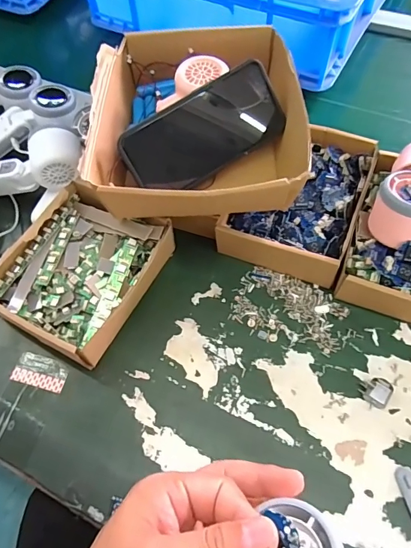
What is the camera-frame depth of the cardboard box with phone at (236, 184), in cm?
43.9
